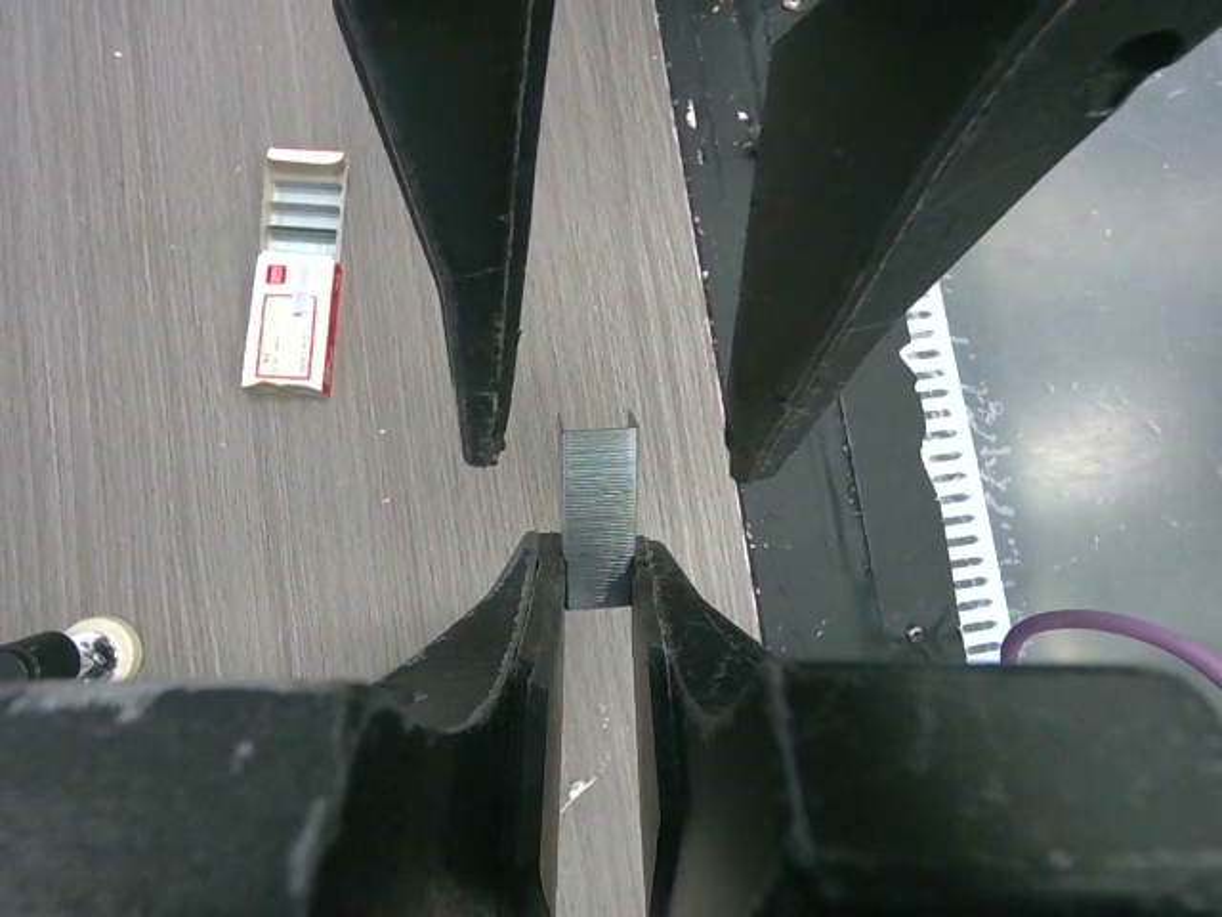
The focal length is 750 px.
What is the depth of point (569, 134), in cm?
40.4
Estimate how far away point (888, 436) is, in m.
0.39
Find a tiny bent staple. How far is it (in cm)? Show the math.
Location: (596, 457)
Endpoints: (564, 512), (634, 512)
Size in pixels = 634 - 564 = 70 px
Real size ~ 1.2 cm
Depth = focal length * real size / size in pixels = 750 * 1.2 / 70 = 12.9 cm
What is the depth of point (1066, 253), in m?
0.41
